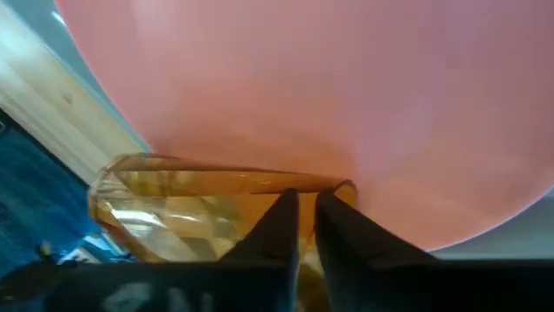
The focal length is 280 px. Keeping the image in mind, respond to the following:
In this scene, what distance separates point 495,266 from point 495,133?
0.072 metres

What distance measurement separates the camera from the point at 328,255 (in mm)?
89

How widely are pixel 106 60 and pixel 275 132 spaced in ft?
0.397

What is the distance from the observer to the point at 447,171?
110 mm

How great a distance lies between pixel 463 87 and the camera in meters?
0.088

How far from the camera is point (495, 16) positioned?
0.243 ft

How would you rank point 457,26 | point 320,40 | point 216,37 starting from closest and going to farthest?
point 457,26 → point 320,40 → point 216,37

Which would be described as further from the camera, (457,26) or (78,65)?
(78,65)

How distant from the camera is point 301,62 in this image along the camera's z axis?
0.398ft

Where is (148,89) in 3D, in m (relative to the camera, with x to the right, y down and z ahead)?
(-0.084, -0.043, 0.185)

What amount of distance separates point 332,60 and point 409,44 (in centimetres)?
3.0

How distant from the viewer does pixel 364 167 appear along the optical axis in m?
0.129

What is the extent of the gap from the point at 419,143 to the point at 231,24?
0.309 ft

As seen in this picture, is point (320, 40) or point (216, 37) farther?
point (216, 37)

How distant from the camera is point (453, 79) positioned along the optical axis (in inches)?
3.50

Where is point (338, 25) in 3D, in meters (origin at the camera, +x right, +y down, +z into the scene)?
(0.022, -0.047, 0.103)

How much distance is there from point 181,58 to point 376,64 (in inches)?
4.17

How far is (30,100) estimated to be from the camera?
359 mm

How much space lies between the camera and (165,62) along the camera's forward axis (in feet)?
0.541

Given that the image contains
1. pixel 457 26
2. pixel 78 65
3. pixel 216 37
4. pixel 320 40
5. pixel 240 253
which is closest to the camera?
pixel 240 253

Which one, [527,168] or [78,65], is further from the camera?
[78,65]

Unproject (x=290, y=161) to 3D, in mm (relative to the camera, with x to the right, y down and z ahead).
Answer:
(7, 3, 158)

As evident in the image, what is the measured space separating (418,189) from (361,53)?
62 mm
